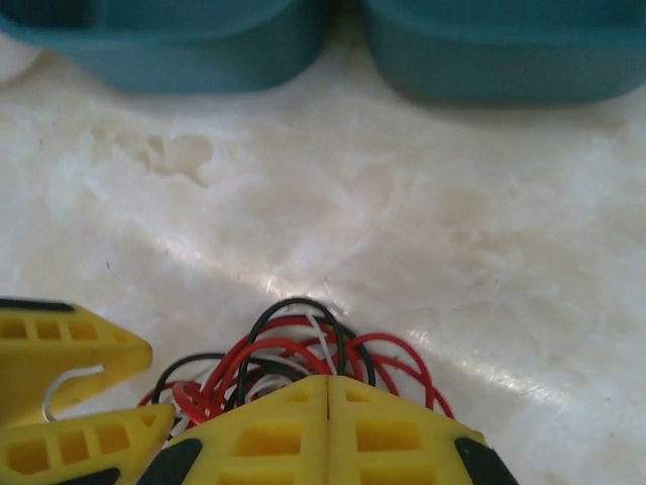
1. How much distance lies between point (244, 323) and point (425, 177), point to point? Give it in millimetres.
116 millimetres
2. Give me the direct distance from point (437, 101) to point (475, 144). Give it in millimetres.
30 millimetres
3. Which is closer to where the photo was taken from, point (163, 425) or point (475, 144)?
Point (163, 425)
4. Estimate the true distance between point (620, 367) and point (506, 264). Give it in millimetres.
65 millimetres
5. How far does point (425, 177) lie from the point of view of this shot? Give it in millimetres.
197 millimetres
